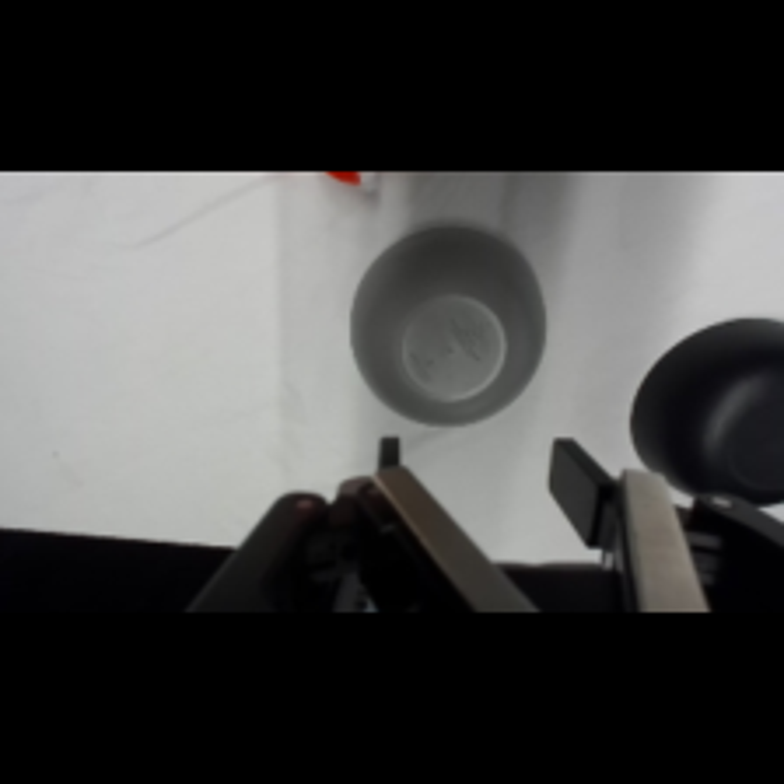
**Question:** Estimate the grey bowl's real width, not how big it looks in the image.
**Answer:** 16.1cm

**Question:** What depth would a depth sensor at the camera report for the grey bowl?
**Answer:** 33.9cm

